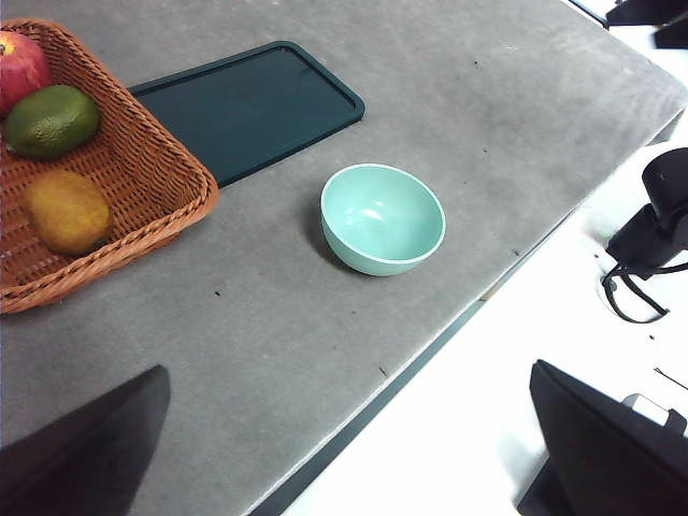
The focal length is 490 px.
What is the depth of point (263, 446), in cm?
35.9
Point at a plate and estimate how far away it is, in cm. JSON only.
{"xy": [248, 109], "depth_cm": 56.2}
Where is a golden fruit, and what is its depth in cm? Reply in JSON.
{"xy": [67, 210], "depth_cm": 37.1}
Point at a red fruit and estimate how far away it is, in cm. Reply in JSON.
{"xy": [19, 67], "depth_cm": 41.9}
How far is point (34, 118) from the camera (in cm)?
41.1
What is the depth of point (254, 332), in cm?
40.9
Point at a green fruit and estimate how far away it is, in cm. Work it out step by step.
Pixel: (52, 120)
Edge pixels: (8, 144), (93, 101)
Apparent span = √((93 − 8)² + (144 − 101)²) = 95 px
Actual span ≈ 7.9 cm
Distance from the camera = focal length × actual span / apparent span = 490 × 7.9 / 95 = 40.7 cm
